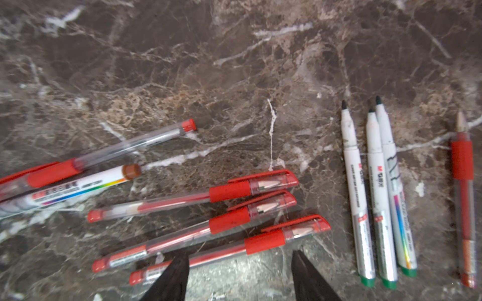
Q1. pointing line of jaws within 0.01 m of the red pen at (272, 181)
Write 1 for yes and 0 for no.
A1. 0

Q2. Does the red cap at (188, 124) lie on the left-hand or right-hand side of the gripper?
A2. Left!

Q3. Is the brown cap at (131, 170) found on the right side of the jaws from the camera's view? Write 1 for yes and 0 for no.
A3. 0

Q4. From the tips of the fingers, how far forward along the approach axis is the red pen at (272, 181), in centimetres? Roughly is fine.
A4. I'd say 4 cm.

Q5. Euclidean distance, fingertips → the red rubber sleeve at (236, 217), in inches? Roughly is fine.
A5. 1 in away.

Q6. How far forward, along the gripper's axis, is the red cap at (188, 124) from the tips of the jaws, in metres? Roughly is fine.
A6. 0.05 m in the pointing direction.

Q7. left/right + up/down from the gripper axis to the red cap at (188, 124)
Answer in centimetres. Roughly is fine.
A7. It's 3 cm to the left and 5 cm up in the gripper's frame.

